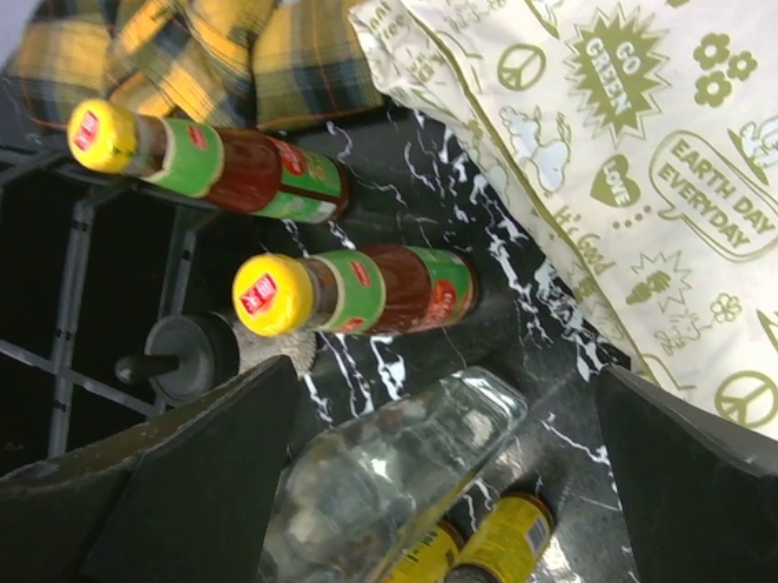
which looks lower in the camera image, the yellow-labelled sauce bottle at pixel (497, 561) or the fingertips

The yellow-labelled sauce bottle at pixel (497, 561).

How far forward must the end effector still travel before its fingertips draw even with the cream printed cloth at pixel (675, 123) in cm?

Approx. 17.3 cm.

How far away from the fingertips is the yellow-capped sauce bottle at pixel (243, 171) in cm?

Approx. 22.8 cm.

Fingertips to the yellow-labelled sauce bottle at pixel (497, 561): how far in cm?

Approx. 18.5 cm.

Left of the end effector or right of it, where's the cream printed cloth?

Right.

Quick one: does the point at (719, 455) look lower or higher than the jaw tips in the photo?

Lower.

